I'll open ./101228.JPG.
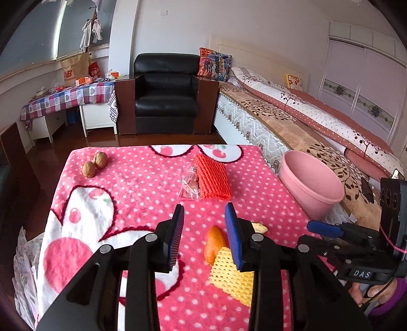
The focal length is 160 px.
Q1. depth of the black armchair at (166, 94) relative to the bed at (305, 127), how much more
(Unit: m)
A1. 0.601 meters.

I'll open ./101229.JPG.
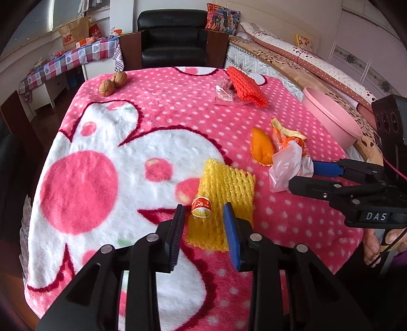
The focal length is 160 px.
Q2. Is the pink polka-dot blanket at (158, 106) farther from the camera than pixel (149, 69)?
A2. No.

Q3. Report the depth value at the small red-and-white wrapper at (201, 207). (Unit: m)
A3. 0.118 meters.

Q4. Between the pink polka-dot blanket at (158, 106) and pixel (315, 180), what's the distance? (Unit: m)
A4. 0.228 meters.

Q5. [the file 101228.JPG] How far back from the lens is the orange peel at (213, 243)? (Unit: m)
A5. 0.205 meters.

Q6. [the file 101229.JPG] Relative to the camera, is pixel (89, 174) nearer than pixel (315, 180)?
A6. No.

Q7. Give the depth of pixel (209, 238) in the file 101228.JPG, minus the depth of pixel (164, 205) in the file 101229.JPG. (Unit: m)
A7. 0.081 meters.

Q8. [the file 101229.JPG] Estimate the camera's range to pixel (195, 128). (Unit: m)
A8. 0.202 meters.

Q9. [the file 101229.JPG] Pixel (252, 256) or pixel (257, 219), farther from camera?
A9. Pixel (257, 219).

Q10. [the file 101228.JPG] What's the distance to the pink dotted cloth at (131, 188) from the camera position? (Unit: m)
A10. 0.274 meters.

